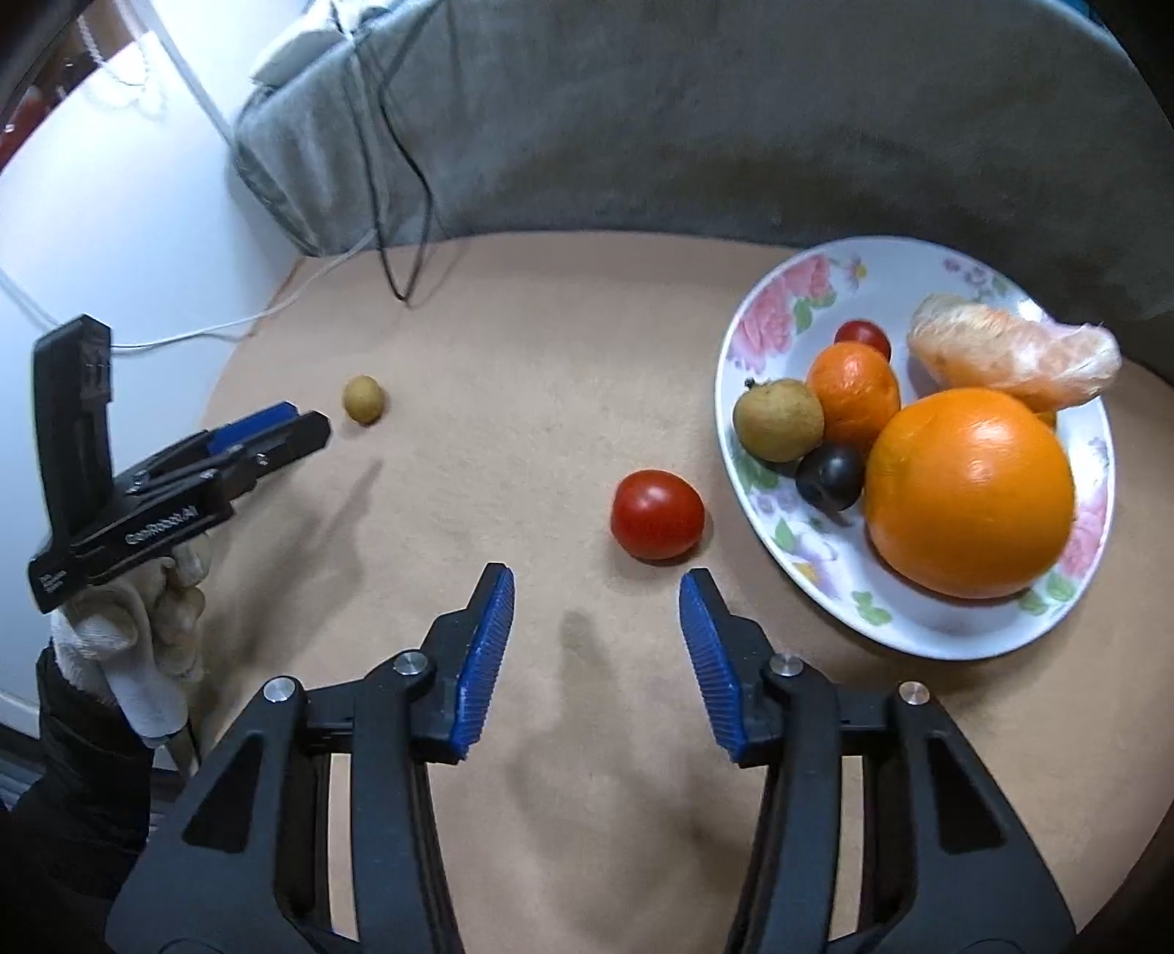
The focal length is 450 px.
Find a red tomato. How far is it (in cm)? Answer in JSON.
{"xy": [657, 514], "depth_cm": 14.4}
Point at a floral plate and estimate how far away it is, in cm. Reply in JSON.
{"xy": [778, 294], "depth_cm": 16.8}
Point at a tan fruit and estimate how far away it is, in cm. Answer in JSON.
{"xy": [778, 420], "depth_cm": 12.8}
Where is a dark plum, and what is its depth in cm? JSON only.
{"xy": [830, 475], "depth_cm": 12.6}
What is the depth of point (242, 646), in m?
0.187
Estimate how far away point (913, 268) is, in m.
0.154
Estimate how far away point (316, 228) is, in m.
0.341
